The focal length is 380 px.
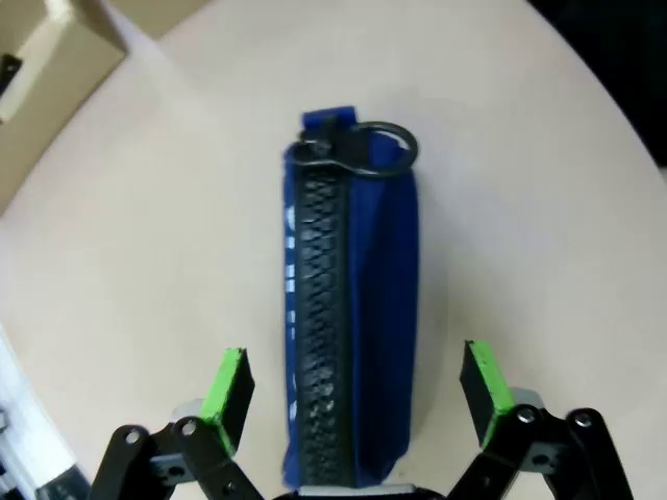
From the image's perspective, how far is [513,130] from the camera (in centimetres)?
23.3

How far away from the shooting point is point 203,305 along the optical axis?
10.40 inches

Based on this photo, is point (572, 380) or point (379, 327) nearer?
point (379, 327)

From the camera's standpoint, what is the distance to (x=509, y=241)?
0.234 m

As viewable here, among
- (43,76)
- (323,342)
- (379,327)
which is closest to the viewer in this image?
(323,342)

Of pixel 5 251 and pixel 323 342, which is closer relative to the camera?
pixel 323 342

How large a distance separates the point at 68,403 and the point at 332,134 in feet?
1.147

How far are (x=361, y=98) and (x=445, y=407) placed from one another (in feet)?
0.727

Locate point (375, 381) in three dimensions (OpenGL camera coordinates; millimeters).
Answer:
(20, -61, -179)

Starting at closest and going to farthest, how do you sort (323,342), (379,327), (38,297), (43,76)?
(323,342) < (379,327) < (43,76) < (38,297)

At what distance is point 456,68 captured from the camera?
0.238 metres

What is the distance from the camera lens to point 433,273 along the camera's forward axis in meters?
0.241

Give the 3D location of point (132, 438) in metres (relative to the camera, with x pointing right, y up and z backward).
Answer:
(-0.054, -0.048, -0.084)

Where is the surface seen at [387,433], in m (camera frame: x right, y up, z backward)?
(0.030, -0.098, -0.195)

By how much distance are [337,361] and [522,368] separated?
0.151 m

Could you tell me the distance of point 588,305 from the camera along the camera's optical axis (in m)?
0.226

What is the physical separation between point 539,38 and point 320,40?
170 millimetres

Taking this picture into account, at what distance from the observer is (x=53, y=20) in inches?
7.58

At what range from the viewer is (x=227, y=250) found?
26.1cm

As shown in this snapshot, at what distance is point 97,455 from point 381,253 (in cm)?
34.1

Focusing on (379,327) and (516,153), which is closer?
(379,327)

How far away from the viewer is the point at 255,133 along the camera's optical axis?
0.847ft

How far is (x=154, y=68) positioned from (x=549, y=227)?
0.333m
